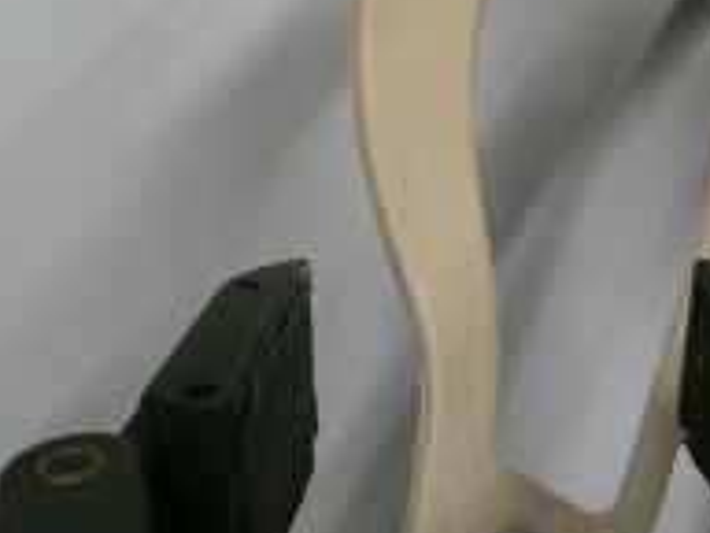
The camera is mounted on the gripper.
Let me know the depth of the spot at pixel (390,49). 10.5 cm.
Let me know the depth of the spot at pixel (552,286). 16.6 cm.
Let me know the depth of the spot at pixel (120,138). 16.2 cm.
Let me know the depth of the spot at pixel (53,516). 6.6 cm.
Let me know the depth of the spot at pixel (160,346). 14.6 cm.
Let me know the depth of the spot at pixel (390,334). 15.4 cm.
